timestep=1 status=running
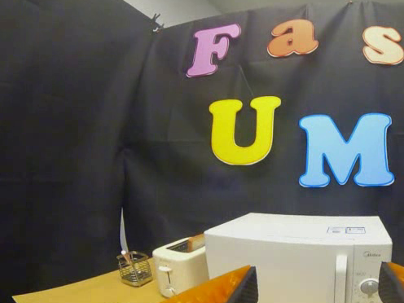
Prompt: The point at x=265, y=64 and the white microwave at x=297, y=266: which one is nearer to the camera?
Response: The white microwave at x=297, y=266.

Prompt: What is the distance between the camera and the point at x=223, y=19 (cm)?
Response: ~127.6 cm.

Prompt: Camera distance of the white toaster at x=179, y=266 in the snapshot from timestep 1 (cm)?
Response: ~60.2 cm.

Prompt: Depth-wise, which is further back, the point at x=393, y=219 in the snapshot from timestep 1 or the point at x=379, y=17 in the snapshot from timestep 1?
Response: The point at x=379, y=17 in the snapshot from timestep 1.

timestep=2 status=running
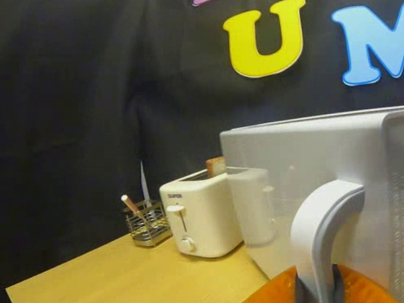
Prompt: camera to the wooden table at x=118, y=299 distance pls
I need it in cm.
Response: ~38.2 cm.

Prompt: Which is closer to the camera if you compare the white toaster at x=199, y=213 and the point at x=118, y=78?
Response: The white toaster at x=199, y=213.

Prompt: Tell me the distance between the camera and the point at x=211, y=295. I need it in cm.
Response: ~33.9 cm.

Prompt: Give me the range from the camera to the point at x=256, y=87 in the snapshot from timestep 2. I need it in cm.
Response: ~83.3 cm.

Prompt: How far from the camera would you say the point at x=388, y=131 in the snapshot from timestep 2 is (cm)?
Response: ~8.9 cm.

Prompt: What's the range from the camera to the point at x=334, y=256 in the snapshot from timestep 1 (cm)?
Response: ~41.0 cm.

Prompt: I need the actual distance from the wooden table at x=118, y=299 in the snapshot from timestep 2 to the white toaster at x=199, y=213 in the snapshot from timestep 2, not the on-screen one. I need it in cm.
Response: ~23.8 cm.

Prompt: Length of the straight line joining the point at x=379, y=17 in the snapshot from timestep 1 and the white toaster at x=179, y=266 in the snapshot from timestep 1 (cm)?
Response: ~133.9 cm.

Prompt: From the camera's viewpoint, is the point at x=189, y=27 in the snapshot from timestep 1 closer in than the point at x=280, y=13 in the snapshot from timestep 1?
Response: Nope.

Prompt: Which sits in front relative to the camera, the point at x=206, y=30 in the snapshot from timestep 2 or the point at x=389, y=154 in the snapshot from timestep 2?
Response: The point at x=389, y=154 in the snapshot from timestep 2.

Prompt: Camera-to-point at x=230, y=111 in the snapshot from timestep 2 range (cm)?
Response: ~89.1 cm.

